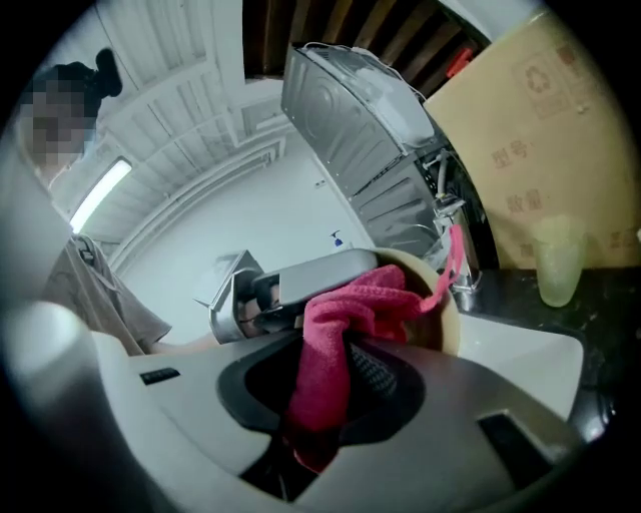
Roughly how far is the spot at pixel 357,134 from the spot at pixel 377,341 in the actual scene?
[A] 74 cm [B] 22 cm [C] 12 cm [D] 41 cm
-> [A] 74 cm
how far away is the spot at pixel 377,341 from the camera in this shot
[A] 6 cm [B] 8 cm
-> [B] 8 cm
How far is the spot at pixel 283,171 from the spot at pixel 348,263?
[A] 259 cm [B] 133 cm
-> [A] 259 cm
